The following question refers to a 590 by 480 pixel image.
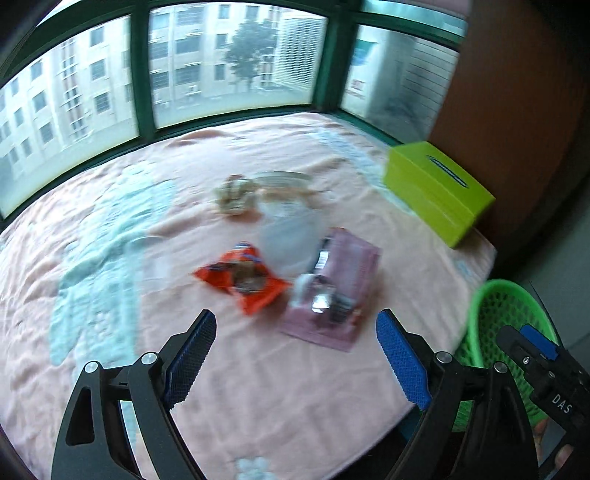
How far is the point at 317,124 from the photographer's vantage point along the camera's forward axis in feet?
2.05

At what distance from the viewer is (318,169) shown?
17.07 inches

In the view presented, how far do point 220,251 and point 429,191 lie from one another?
357 mm

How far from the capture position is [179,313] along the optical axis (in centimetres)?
22.3

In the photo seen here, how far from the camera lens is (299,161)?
1.483 ft

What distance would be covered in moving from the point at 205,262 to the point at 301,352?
0.16 metres

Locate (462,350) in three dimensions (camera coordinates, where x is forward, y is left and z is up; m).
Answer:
(0.223, -0.228, -0.135)

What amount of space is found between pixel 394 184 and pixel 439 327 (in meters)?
0.29

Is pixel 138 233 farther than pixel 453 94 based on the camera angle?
No

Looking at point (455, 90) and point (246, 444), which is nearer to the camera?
point (246, 444)

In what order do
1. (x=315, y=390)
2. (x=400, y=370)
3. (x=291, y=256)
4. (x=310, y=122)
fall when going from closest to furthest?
(x=400, y=370), (x=315, y=390), (x=291, y=256), (x=310, y=122)

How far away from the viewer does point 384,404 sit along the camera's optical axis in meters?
0.18

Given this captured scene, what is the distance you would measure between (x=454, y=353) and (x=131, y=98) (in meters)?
0.83

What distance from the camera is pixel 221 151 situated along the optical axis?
0.45 metres

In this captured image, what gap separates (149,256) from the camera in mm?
263

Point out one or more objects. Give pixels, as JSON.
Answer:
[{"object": "bay window", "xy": [236, 63]}]

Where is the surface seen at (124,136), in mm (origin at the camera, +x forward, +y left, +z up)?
(430, 463, 313)

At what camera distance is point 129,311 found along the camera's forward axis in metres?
0.21
